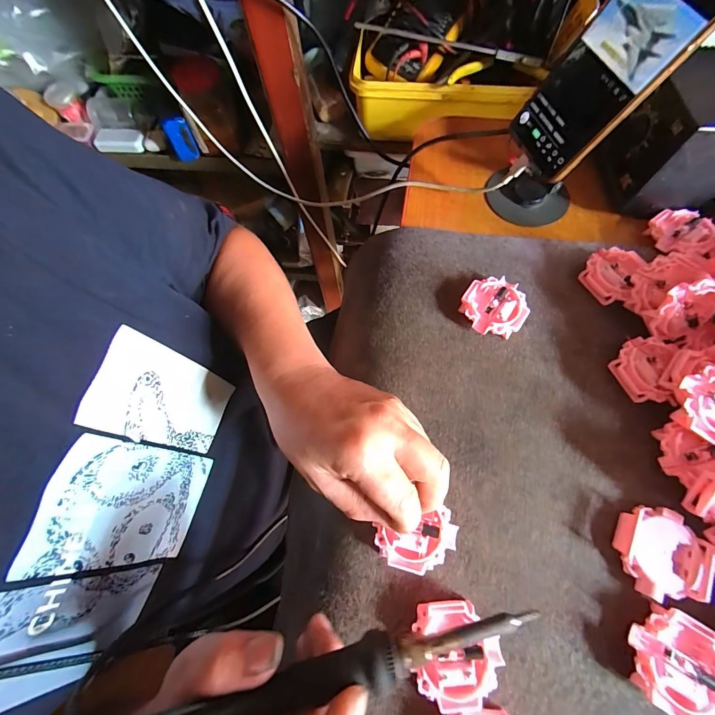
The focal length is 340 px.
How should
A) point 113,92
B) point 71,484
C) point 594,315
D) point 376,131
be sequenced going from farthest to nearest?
point 113,92
point 376,131
point 594,315
point 71,484

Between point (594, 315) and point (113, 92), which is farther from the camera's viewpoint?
point (113, 92)

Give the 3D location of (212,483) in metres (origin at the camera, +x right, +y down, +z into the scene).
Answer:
(-0.130, 0.113, 0.306)

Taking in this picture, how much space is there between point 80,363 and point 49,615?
0.468ft

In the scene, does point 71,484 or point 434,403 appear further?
point 434,403

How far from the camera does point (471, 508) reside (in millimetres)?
245

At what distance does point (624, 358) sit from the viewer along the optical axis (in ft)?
0.879

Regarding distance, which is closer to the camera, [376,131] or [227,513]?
[227,513]

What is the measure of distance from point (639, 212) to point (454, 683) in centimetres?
42.0

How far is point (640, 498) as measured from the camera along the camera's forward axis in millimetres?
240

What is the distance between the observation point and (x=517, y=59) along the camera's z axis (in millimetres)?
401

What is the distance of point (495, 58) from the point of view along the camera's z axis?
41.1cm

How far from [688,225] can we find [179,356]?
1.497 ft

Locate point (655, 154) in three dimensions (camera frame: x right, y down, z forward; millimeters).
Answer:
(261, -179, 299)

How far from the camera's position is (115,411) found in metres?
0.212

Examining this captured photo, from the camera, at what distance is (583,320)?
296 mm

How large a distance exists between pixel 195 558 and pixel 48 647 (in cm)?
10.5

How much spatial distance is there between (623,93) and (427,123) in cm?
20.8

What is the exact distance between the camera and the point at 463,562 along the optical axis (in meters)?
0.234

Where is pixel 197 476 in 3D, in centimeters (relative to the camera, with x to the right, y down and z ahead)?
(-13.7, 10.2, 29.3)

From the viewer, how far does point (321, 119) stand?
49.3 centimetres

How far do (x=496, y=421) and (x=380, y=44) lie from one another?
485mm

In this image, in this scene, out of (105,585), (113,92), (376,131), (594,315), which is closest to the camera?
(105,585)
